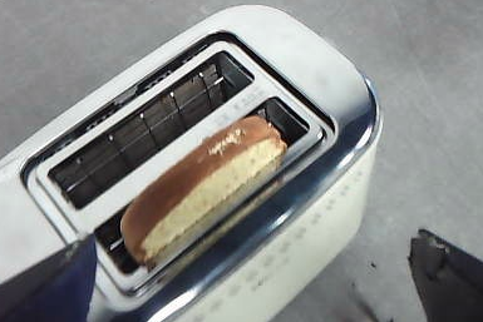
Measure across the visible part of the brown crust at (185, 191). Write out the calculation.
Actual size: about 9.7 cm
Opposite edges: (125, 241), (268, 123)
Size in the image = sqrt((268 - 125)^2 + (241 - 123)^2) = 185 px
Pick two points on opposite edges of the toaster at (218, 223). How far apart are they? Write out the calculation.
Actual size: about 21.3 cm
Opposite edges: (100, 86), (286, 303)
Size in the image = sqrt((286 - 100)^2 + (303 - 86)^2) = 286 px
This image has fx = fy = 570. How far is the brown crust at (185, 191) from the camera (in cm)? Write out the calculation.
Depth = focal length * actual size / size in the image = 570 * 9.7 / 185 = 29.9 cm
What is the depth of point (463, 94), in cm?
56.5
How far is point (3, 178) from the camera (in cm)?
35.3
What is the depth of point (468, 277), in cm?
10.5
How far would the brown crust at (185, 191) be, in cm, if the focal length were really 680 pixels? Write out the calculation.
Depth = focal length * actual size / size in the image = 680 * 9.7 / 185 = 35.7 cm
